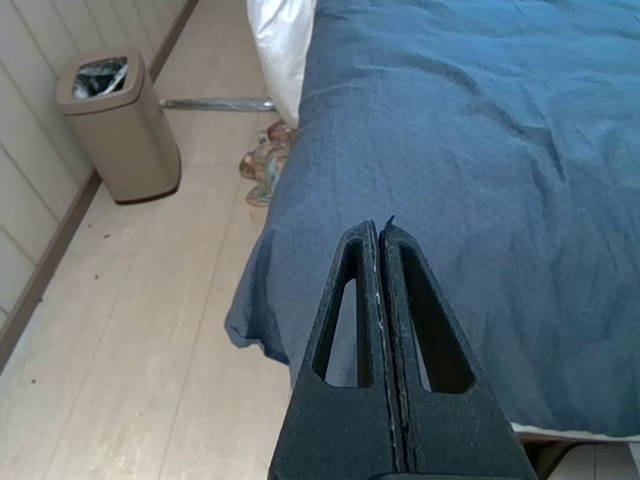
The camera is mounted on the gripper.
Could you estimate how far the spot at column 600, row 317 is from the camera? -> 36.5 cm
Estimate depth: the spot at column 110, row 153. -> 119.8 cm
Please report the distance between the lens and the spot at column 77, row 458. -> 91.5 cm
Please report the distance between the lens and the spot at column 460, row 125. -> 39.5 cm
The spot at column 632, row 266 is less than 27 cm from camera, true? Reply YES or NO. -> NO
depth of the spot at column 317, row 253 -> 38.3 cm
